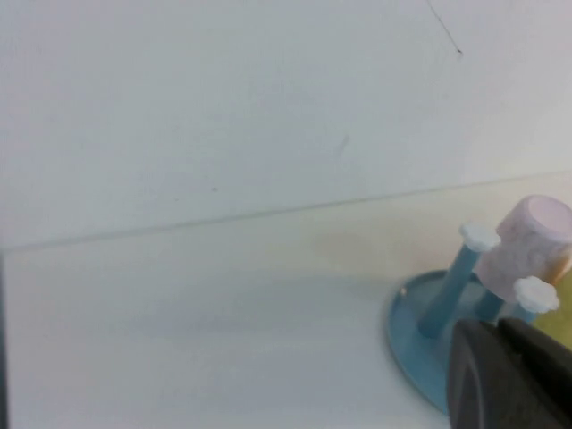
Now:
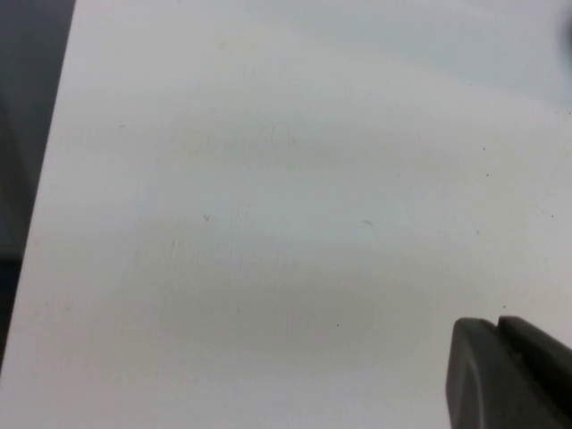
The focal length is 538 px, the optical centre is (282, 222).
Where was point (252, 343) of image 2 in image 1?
out of view
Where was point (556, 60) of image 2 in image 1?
[363, 361]
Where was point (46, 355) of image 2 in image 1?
out of view
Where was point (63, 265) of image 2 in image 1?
out of view
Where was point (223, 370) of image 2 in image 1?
out of view
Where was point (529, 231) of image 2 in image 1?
out of view
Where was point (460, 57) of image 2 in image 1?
[290, 389]
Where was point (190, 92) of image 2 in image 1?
out of view
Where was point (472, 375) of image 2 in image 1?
on the gripper
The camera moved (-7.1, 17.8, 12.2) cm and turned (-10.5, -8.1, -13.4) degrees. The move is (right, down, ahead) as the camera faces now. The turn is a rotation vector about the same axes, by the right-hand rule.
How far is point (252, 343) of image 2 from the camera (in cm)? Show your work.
Same point in image 1: out of view, so can't triangulate
Depth by eye: about 23.5 cm
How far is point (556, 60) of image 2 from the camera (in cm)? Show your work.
Same point in image 1: (363, 361)
Lens distortion: small
Without the rotation = (363, 361) rotated by (10.5, 8.1, 13.4) degrees = (415, 286)
Disparity in y = 286 - 60 = 226 px
Pixels from centre = 286 - 222 = 64 px
Depth = (focal length * move down - pixels from centre * move ahead) / disparity = (538 * 17.8 - 64 * 12.2) / 226 = (9576.4 - 780.8) / 226 = 8795.6 / 226 = 38.9 cm
